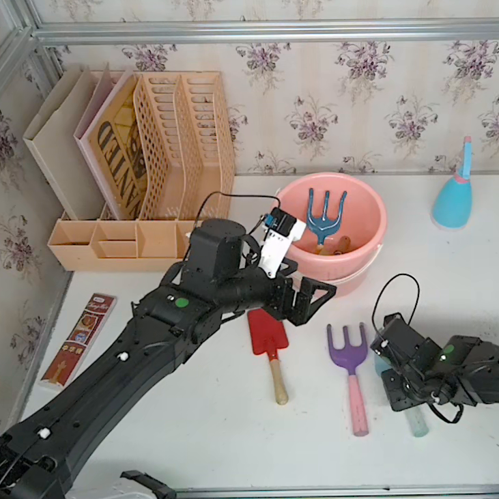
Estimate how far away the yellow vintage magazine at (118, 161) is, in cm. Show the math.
Physical span ≈ 22.6 cm
Edge pixels: (111, 105), (126, 217)
Span in the image = √((126 − 111)² + (217 − 105)²) = 113 px
Focal length ≈ 500 px
Distance = focal length × physical span ÷ span in the image = 500 × 22.6 ÷ 113 = 100.0 cm
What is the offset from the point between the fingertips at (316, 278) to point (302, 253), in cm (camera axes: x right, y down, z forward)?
-2.6, -3.3, 8.7
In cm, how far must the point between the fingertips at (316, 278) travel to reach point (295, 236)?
10.6
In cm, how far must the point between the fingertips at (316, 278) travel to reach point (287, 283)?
11.0
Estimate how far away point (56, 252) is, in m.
0.994
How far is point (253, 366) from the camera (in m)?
0.916
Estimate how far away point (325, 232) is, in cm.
100.3
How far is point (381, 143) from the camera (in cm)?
121.5
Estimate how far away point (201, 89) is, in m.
1.084
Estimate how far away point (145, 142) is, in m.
1.072
